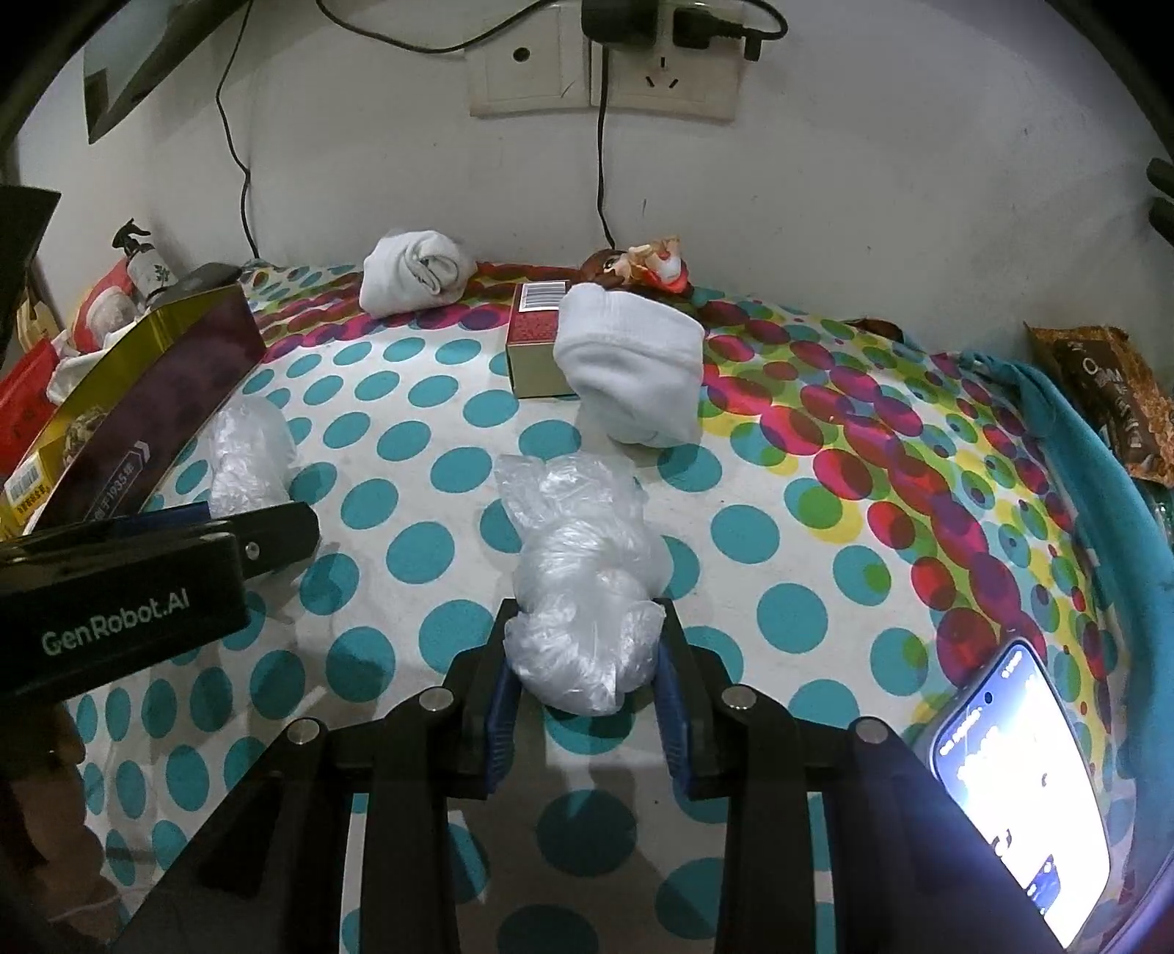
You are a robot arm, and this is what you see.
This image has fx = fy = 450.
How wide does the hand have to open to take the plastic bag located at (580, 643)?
39 mm.
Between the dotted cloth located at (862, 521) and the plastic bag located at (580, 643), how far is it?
122 mm.
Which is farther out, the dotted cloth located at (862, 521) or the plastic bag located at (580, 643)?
The dotted cloth.
